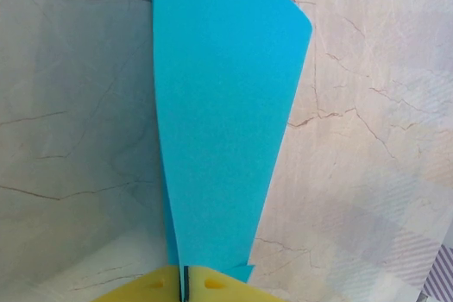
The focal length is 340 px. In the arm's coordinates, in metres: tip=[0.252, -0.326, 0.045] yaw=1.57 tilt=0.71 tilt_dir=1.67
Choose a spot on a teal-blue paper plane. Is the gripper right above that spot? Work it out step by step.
Teal-blue paper plane: at (222, 104)
Going straight down, the gripper lands at: (131, 240)
Gap right in the image ≈ 0.036 m
Gap up in the image ≈ 0.040 m
Image right, in the arm's axes = (cos(yaw), sin(yaw)) = (cos(1.57), sin(1.57)) = (0.001, 1.000)
Image up, in the arm's axes = (-sin(yaw), cos(yaw)) = (-1.000, 0.001)
Move = gap right × image right + gap up × image up = 0.036 × (0.001, 1.000) + 0.040 × (-1.000, 0.001) = (-0.040, 0.036) m
New position = tip + move = (0.252, -0.326) + (-0.040, 0.036) = (0.212, -0.290) m
Distance to move = √((-0.040)² + 0.036²) = 0.054 m
Lined up (within 0.02 m)? 0.054 ≥ 0.02, so no
